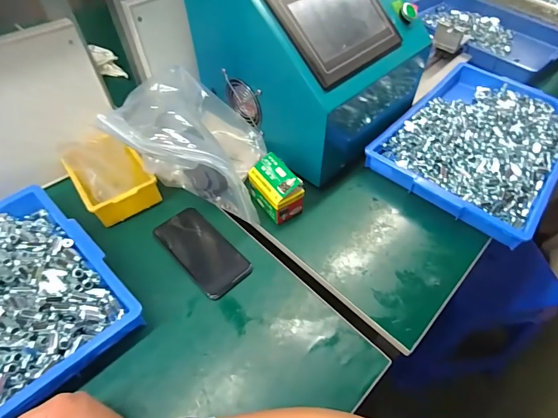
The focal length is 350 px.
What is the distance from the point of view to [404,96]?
69.2cm

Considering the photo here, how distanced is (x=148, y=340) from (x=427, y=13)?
3.747 feet

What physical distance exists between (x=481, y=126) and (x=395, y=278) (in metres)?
0.377

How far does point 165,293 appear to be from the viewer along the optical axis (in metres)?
0.496

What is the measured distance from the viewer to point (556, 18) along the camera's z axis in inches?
36.49

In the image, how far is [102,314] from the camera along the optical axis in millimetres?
453

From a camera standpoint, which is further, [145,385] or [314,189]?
[314,189]

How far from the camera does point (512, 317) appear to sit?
32.47 inches

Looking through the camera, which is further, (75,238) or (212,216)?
(212,216)

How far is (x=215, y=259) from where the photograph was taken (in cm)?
108.5

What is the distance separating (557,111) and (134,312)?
0.864m

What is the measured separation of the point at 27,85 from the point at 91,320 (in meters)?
0.324

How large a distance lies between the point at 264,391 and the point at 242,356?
0.049m

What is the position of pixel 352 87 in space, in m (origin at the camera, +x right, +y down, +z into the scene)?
(0.108, -0.175, 0.502)

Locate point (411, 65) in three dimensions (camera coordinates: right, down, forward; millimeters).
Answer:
(309, -335, 793)

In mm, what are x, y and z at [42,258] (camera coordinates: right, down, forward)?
(-299, 64, 481)

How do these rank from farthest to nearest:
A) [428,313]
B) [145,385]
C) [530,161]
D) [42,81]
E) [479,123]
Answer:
[479,123], [530,161], [42,81], [428,313], [145,385]

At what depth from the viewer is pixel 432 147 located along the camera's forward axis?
60.4 cm

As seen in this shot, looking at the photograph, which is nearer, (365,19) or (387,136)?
(365,19)

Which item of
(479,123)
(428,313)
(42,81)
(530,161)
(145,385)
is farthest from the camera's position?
(479,123)

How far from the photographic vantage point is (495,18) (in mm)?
999

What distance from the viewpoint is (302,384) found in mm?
422

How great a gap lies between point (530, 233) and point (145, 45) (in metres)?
0.656
